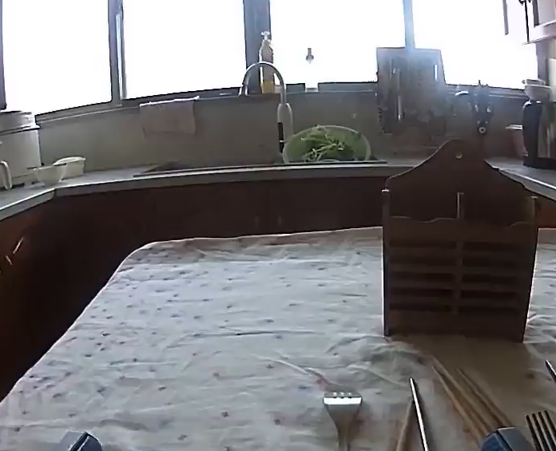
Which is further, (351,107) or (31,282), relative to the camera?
(351,107)

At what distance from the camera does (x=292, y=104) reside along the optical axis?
197.3 cm

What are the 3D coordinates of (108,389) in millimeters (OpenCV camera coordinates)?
(-143, 133, 379)

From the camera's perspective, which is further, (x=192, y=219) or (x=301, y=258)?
(x=192, y=219)

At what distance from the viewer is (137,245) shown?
154.9cm

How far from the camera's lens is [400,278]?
446 millimetres

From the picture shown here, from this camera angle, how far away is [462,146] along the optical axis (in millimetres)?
468

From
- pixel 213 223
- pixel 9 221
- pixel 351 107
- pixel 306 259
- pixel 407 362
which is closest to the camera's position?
pixel 407 362

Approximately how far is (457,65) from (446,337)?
6.364ft

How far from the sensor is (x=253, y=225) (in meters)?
1.513

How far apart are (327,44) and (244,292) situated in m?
1.755

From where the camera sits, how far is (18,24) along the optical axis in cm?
212.9

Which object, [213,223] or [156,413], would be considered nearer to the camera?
[156,413]

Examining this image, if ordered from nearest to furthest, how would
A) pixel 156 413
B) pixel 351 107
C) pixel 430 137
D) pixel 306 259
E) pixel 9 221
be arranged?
pixel 156 413
pixel 306 259
pixel 9 221
pixel 430 137
pixel 351 107

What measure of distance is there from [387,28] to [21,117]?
157.8 cm

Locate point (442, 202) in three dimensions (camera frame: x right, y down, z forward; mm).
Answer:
(164, -26, 476)

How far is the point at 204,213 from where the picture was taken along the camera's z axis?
1513mm

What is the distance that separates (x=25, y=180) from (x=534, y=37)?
1960 millimetres

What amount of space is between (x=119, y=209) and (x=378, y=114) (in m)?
1.076

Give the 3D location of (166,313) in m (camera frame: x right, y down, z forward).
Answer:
(-0.127, 0.098, 0.544)

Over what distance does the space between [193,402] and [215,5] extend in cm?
210.4

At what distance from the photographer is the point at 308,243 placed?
753 millimetres

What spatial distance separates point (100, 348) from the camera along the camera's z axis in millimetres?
458
